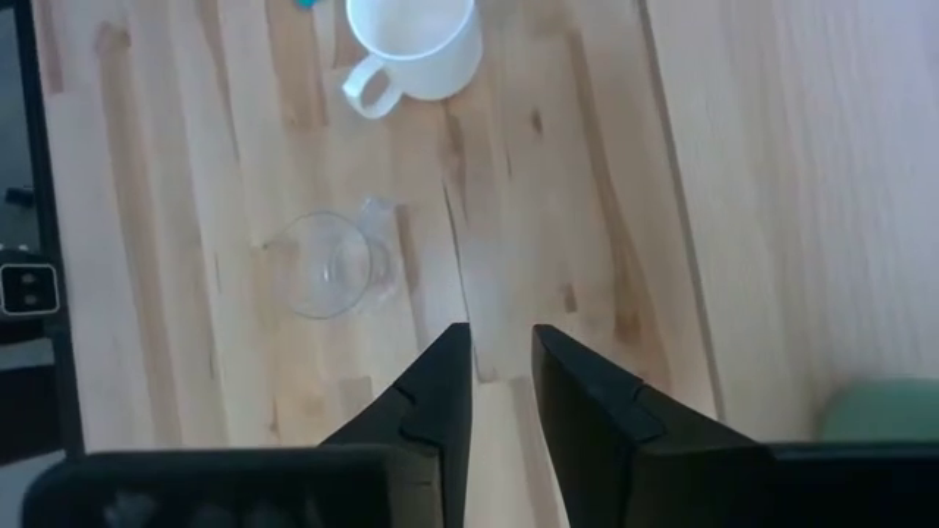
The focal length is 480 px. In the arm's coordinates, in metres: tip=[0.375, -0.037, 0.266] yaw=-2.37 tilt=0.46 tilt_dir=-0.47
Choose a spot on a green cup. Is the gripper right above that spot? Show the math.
Green cup: at (881, 411)
Spot straight below the gripper: (535, 313)
Error right in the picture ≈ 0.141 m
Error up in the picture ≈ -0.035 m
Picture right, in the arm's axes = (cos(yaw), sin(yaw)) = (cos(-2.37), sin(-2.37)) = (-0.717, -0.697)
Picture up, in the arm's axes = (-sin(yaw), cos(yaw)) = (0.697, -0.717)
Move = error right × picture right + error up × picture up = 0.141 × (-0.717, -0.697) + (-0.035) × (0.697, -0.717) = (-0.125, -0.073) m
Goal = tip + move = (0.375, -0.037) + (-0.125, -0.073) = (0.250, -0.110) m
Distance to move = √((-0.125)² + (-0.073)²) = 0.145 m
Lined up (within 0.02 m)? 0.145 ≥ 0.02, so no
